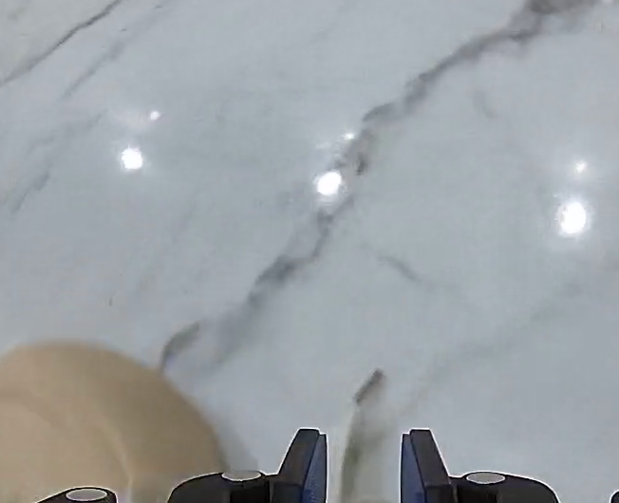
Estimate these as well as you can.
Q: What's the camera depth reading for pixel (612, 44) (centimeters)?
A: 29.8
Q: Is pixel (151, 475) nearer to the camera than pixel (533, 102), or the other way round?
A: pixel (151, 475)
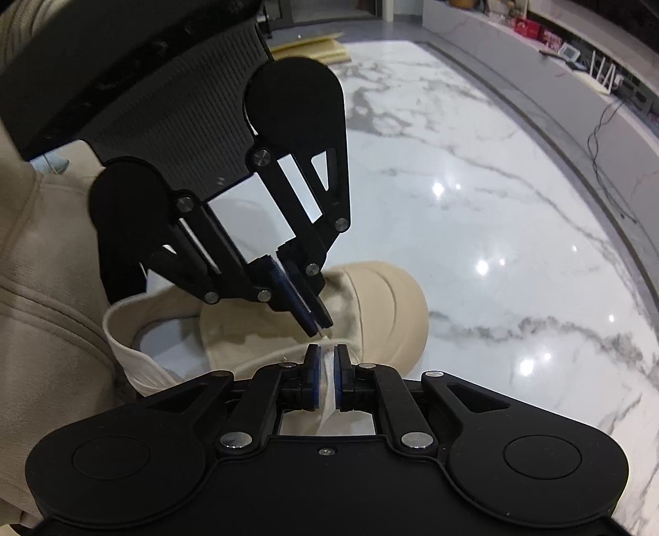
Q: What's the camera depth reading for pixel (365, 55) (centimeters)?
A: 57.2
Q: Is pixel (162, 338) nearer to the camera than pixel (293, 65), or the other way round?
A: pixel (293, 65)
